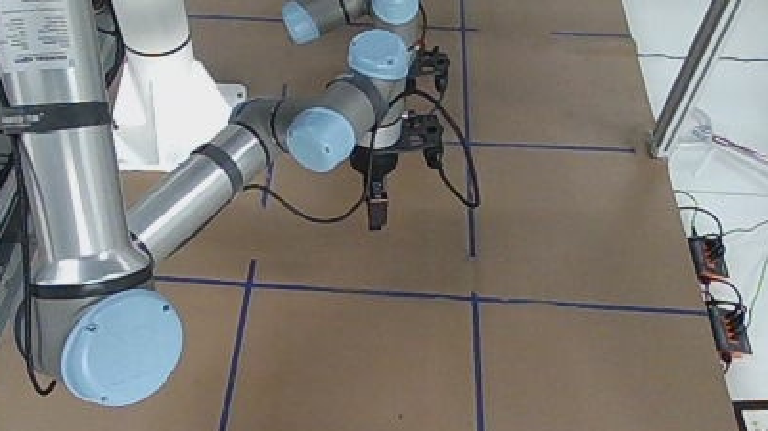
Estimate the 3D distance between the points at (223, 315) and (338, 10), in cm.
58.6
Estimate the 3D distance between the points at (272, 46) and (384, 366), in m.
0.892
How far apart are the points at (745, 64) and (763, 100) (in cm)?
14.2
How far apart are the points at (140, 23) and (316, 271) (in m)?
0.525
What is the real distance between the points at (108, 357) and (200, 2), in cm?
138.3
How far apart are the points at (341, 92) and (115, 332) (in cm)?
41.8
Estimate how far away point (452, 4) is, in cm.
176.2
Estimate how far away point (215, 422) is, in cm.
110.4
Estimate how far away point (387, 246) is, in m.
1.307
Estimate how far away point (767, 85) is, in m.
1.744
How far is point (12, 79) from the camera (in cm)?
60.8
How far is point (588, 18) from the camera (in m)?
1.719
